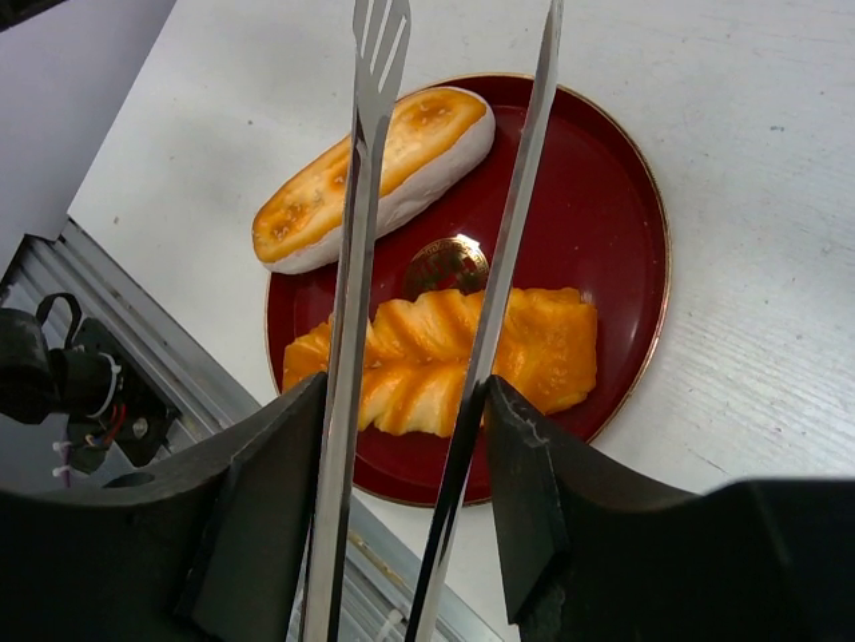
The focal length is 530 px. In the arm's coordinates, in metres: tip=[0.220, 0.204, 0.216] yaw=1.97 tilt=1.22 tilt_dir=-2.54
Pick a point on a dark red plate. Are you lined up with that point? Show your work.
Dark red plate: at (595, 237)
Where the gripper would land if lowered vertically: (573, 437)
Offset right in the image ≈ 0.025 m
Offset up in the image ≈ 0.124 m
Image right, in the arm's axes = (cos(yaw), sin(yaw)) = (cos(1.97), sin(1.97)) = (-0.389, 0.921)
Image up, in the arm's axes = (-sin(yaw), cos(yaw)) = (-0.921, -0.389)
Move = offset right × image right + offset up × image up = 0.025 × (-0.389, 0.921) + 0.124 × (-0.921, -0.389) = (-0.124, -0.025) m
Goal = tip + move = (0.220, 0.204) + (-0.124, -0.025) = (0.096, 0.179) m
Distance to move = √((-0.124)² + (-0.025)²) = 0.126 m
Lined up (within 0.02 m)? 0.126 ≥ 0.02, so no
